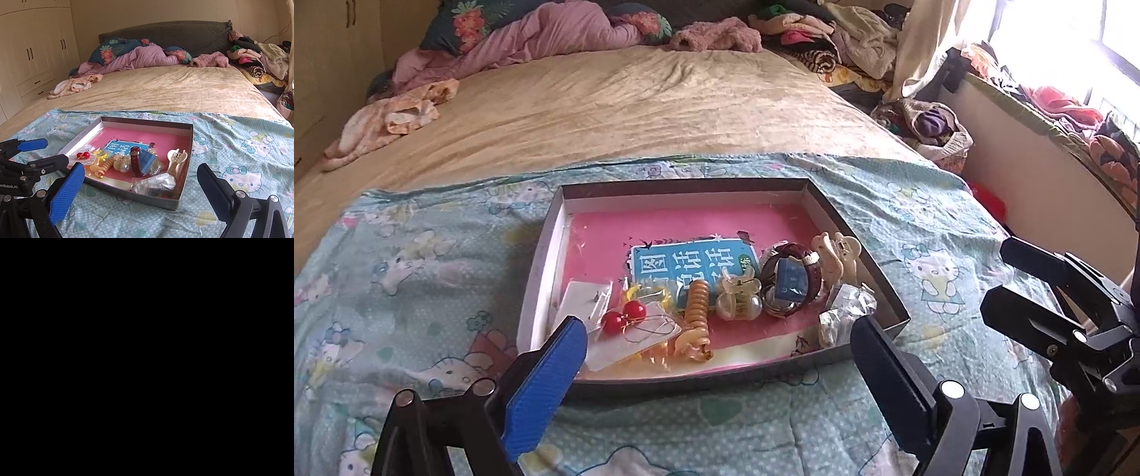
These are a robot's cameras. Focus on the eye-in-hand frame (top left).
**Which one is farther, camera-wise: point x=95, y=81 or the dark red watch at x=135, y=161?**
Point x=95, y=81 is more distant.

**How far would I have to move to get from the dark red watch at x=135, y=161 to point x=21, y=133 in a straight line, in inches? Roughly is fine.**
Close to 26 in.

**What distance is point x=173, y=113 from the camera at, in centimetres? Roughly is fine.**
Point x=173, y=113 sits about 49 cm away.

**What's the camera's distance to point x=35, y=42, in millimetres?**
Somewhere near 1528 mm.

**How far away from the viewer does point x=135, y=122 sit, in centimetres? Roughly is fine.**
About 42 cm from the camera.

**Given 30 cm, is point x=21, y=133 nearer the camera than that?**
No.

